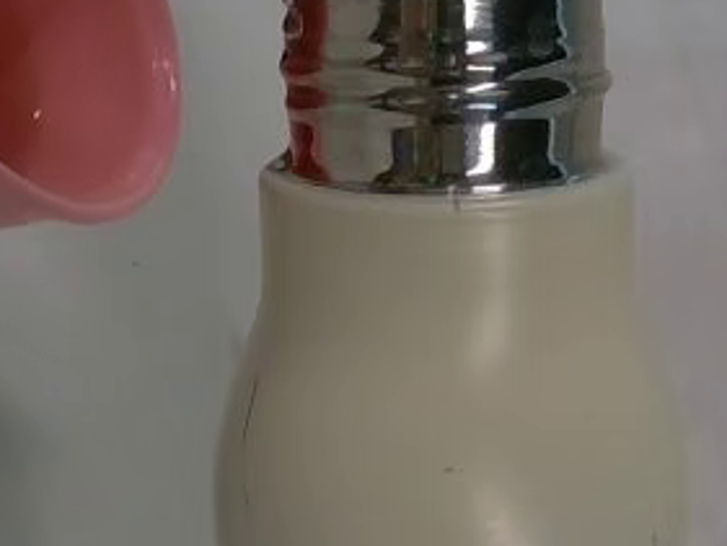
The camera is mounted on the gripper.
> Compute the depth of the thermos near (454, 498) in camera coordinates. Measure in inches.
5 in
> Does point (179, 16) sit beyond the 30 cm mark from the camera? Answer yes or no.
Yes
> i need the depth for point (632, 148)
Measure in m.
0.52 m
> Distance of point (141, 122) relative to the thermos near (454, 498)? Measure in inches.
3 in
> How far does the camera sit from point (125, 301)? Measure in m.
0.29 m
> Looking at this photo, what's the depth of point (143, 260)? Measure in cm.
30 cm
